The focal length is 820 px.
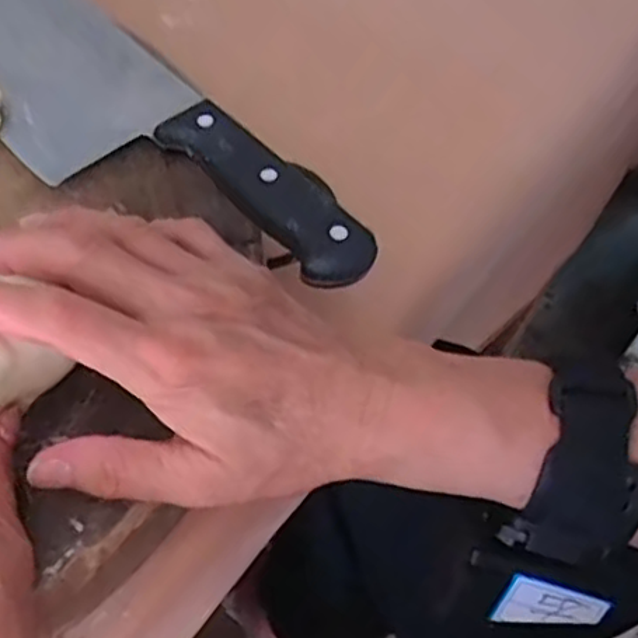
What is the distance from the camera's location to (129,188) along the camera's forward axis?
351mm

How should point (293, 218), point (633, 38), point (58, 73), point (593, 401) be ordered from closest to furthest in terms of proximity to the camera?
point (593, 401), point (293, 218), point (58, 73), point (633, 38)

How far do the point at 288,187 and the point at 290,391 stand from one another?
3.80 inches

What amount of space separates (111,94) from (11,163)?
2.16 inches

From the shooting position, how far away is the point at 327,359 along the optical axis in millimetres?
277

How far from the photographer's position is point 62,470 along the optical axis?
256 millimetres

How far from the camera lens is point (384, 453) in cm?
27.2

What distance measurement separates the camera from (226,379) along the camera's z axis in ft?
0.86

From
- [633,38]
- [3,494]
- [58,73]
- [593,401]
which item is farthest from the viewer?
[633,38]

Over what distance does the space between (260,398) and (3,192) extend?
158 mm

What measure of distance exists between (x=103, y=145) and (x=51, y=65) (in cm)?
5.8

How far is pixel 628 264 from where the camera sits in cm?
111.5

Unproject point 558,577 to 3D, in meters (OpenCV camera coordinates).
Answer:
(0.088, 0.095, 0.299)

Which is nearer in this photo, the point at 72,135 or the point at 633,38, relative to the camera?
the point at 72,135

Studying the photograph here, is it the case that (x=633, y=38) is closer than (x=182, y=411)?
No

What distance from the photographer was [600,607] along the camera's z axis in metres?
0.30

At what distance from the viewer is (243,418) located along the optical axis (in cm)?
26.1

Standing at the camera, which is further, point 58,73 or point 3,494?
point 58,73

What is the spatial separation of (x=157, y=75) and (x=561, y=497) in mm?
255

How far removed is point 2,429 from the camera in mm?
265

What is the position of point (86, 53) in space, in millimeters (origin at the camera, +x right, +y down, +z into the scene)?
(-108, -123, 384)

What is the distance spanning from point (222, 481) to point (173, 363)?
0.136 ft

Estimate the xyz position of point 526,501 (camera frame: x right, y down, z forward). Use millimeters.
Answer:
(71, 63, 280)
